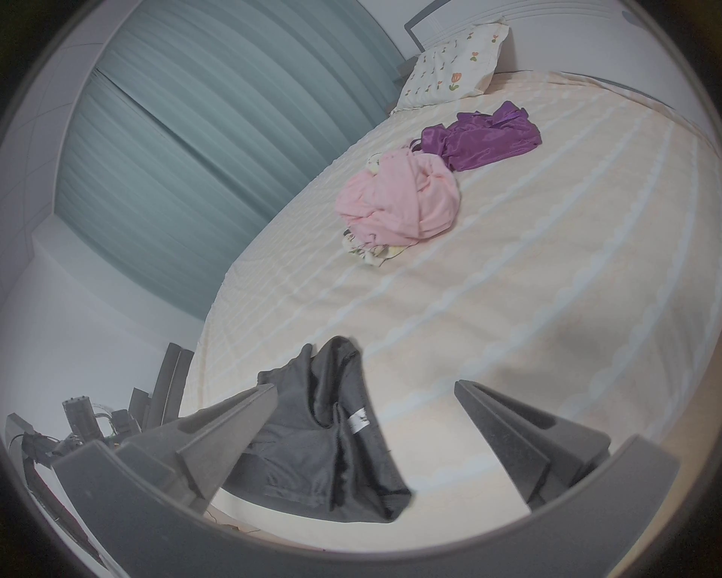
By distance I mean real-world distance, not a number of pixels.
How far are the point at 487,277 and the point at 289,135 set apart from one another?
61.29 inches

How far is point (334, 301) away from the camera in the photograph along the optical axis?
0.33 m

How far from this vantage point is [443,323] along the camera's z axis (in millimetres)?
196

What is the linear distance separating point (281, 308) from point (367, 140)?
3.050 ft

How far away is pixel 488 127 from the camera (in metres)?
0.25

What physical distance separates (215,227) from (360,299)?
70.64 inches

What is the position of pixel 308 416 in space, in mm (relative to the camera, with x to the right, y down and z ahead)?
(-64, 158, 212)

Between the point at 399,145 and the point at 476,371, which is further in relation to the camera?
the point at 399,145

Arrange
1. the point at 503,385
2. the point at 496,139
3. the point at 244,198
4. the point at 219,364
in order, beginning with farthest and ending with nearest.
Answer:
the point at 244,198 > the point at 219,364 > the point at 496,139 > the point at 503,385

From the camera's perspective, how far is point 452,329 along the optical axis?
0.19 metres

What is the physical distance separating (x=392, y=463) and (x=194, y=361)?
3.607 ft

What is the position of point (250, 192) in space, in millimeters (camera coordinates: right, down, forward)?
(-866, -765, 1316)

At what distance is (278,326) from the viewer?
40.6 cm

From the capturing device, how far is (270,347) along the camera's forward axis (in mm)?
384

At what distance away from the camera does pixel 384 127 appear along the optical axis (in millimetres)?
827

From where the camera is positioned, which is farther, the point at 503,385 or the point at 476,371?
the point at 476,371

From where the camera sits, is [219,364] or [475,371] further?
[219,364]

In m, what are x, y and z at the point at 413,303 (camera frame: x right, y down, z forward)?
(0.065, 0.017, 0.231)

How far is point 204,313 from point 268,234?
1.87m

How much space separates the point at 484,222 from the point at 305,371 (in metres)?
0.32

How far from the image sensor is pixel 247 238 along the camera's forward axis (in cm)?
157.0

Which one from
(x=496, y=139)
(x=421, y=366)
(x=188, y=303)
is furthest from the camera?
(x=188, y=303)

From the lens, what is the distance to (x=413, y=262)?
0.26 meters
